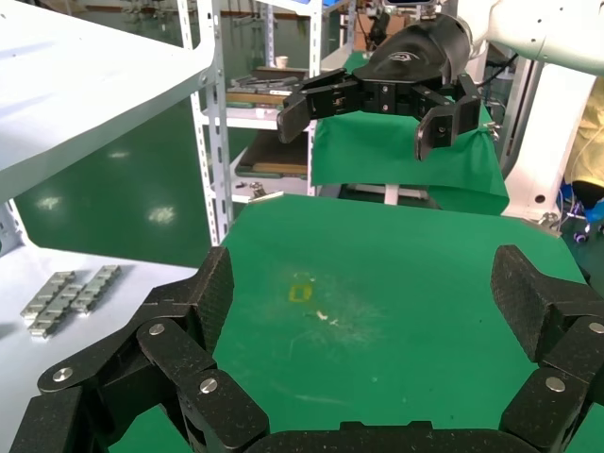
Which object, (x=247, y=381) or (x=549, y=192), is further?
(x=549, y=192)

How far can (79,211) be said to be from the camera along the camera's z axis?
7.380 feet

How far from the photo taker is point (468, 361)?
48.9 centimetres

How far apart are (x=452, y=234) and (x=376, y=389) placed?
37.1 cm

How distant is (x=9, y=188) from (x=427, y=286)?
1.681 ft

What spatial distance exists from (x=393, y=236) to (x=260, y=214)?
247mm

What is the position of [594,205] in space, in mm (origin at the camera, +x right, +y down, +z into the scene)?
(1390, -101, 1844)

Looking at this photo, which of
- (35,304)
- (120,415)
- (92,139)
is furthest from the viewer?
(35,304)

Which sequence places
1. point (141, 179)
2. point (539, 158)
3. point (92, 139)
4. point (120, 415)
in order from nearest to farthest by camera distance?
point (120, 415), point (92, 139), point (539, 158), point (141, 179)

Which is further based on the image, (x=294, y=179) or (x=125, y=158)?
(x=125, y=158)

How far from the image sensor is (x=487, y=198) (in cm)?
128.6

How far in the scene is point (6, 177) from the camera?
11.61 inches

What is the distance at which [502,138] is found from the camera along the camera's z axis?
1.78 m

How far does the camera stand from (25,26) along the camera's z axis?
0.48 metres

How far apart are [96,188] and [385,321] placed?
2.34 metres

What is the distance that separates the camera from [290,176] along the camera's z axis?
1.75 metres

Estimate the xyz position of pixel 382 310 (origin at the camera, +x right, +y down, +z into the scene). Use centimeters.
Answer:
(11.3, 11.6, 56.4)

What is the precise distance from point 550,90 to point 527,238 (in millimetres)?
1164

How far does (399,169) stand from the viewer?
132.8 cm

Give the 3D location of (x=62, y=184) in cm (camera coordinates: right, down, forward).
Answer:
(-139.2, -24.5, 249.9)

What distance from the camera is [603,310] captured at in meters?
0.11

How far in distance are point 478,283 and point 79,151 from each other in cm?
54.5

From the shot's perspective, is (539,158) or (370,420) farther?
(539,158)
